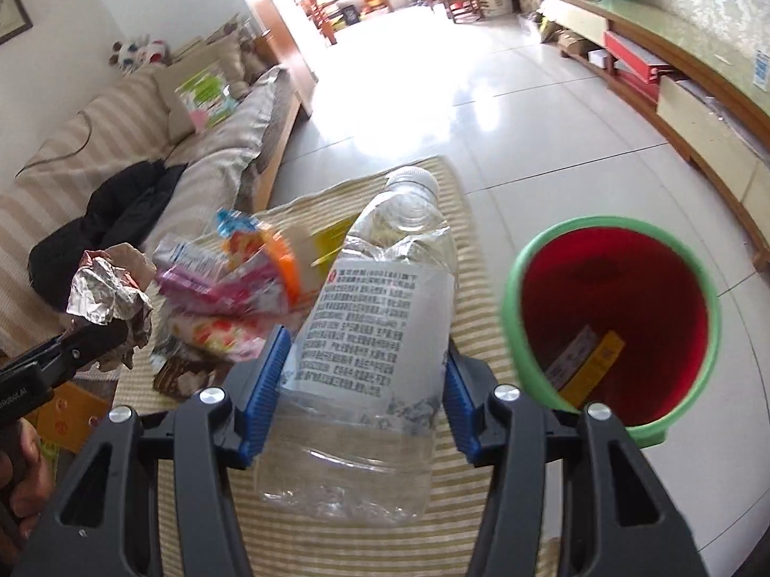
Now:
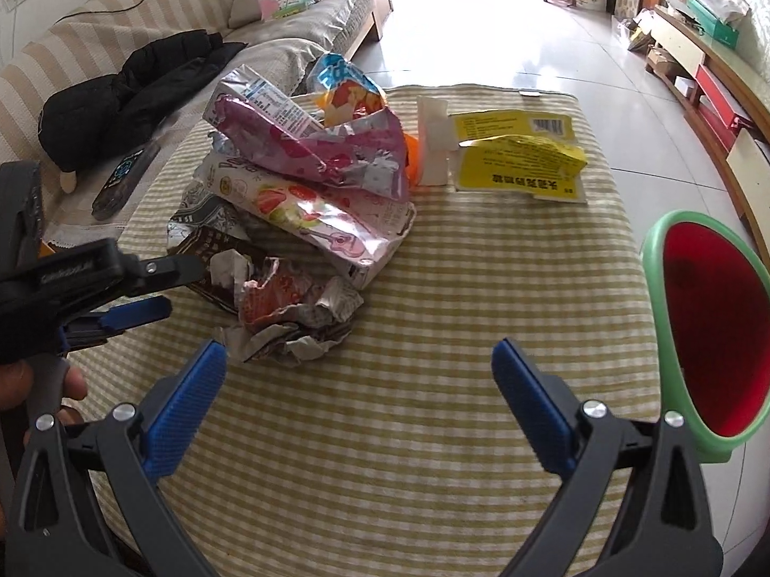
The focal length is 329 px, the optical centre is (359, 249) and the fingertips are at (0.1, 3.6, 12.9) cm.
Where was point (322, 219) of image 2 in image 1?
[235, 341]
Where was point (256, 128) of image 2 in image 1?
[181, 290]
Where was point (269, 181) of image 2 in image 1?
[199, 322]
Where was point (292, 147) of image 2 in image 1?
[206, 297]
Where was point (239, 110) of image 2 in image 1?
[167, 282]
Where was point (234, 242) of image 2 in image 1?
[192, 364]
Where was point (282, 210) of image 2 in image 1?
[210, 341]
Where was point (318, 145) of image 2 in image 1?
[225, 288]
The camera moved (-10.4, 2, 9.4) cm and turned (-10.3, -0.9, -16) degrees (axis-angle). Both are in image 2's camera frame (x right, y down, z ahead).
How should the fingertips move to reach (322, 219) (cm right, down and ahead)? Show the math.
Match in image 1: (235, 341)
Lens distortion: too large to triangulate
Estimated depth ≈ 20.5 cm
Right of the camera = (x - centre x) × depth / focal length = (322 - 359) × 20.5 / 329 = -2.3 cm
Down from the camera = (y - centre y) × depth / focal length = (219 - 249) × 20.5 / 329 = -1.9 cm
From the fingertips = (right, down, depth) - fingertips = (-2.3, -1.9, 20.5) - (0.1, 3.6, 12.9) = (-2.4, -5.5, 7.6) cm
Between the fingers? no
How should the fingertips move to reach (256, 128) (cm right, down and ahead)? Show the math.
Match in image 1: (181, 290)
Lens distortion: too large to triangulate
Estimated depth ≈ 20.9 cm
Right of the camera ≈ -7.1 cm
Down from the camera ≈ -8.4 cm
From the fingertips = (right, down, depth) - fingertips = (-7.1, -8.4, 20.9) - (0.1, 3.6, 12.9) = (-7.2, -12.0, 8.0) cm
Between the fingers? no
